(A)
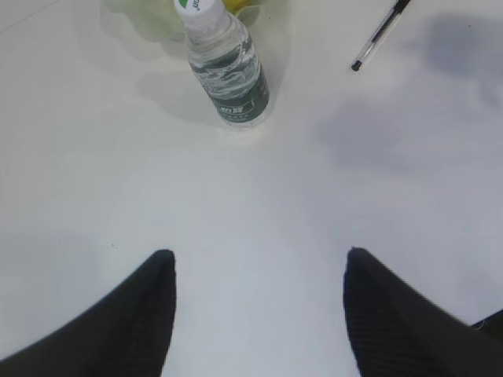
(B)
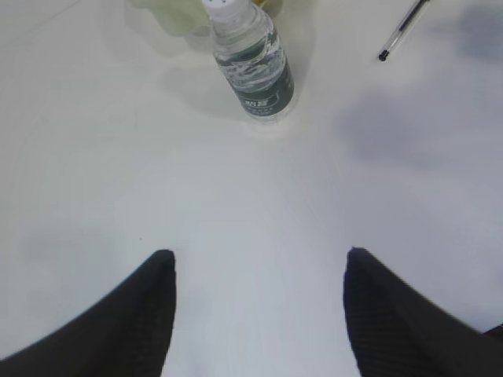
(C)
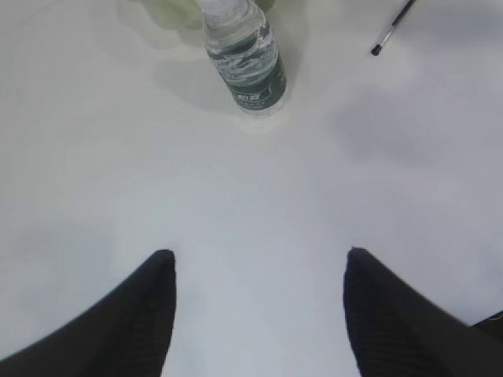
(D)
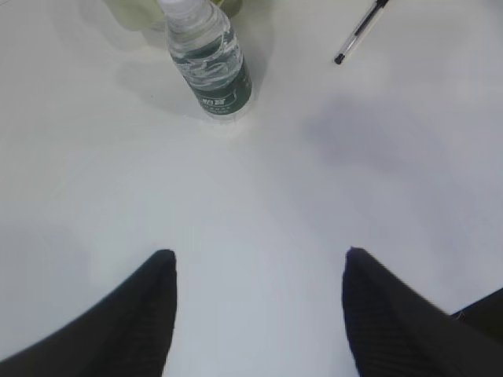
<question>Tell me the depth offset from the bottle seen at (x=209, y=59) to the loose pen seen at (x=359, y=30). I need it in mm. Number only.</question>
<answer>120</answer>
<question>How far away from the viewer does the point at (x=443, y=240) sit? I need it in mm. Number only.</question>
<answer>362</answer>
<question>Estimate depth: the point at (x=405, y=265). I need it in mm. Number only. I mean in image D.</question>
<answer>361</answer>
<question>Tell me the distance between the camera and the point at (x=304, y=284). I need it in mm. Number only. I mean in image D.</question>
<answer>370</answer>
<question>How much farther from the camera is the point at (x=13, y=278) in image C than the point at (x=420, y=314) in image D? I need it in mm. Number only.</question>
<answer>362</answer>
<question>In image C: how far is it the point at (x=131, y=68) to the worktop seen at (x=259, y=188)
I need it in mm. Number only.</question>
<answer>227</answer>
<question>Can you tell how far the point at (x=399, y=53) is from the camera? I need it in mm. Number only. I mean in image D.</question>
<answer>417</answer>
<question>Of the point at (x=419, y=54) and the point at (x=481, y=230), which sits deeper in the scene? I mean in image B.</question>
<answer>point at (x=419, y=54)</answer>
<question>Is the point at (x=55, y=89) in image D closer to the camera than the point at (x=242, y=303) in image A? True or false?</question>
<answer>false</answer>
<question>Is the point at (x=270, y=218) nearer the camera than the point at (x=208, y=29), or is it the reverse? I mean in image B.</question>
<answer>point at (x=270, y=218)</answer>
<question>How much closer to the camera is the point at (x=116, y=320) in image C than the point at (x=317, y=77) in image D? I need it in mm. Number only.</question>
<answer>343</answer>
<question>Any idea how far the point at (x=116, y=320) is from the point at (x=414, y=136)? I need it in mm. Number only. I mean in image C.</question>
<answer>364</answer>
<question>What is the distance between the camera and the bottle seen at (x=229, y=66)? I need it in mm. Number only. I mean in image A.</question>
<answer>313</answer>
